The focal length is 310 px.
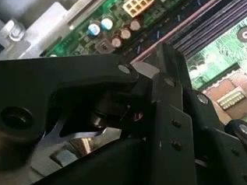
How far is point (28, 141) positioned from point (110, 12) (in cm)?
15.0

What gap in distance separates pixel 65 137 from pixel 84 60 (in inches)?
1.05

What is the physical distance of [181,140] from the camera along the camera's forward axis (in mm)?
85

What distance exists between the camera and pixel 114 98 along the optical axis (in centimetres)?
11.0

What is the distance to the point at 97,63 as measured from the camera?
110mm

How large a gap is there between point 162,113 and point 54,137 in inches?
1.34

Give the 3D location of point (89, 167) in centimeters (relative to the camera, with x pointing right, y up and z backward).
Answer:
(-0.8, -1.7, -7.5)

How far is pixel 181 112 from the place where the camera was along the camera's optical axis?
99 millimetres

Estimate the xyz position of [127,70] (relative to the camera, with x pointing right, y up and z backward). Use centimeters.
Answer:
(0.2, 0.9, -11.9)

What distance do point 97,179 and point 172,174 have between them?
0.017 m

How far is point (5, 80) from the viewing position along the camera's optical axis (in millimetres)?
80

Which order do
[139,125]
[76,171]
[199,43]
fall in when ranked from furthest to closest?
[199,43] > [139,125] > [76,171]

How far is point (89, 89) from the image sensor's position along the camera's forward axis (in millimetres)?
100

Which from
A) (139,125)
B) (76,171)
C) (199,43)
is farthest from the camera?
(199,43)

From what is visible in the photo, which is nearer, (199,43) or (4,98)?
(4,98)

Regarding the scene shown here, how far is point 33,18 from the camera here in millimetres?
230

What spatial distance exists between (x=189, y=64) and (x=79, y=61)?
0.133 meters

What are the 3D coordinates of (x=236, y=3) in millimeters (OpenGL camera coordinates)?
(72, 57, -188)

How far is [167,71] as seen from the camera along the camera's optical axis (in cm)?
13.2

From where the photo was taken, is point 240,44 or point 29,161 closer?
point 29,161

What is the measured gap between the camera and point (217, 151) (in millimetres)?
89

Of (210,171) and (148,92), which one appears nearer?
(210,171)
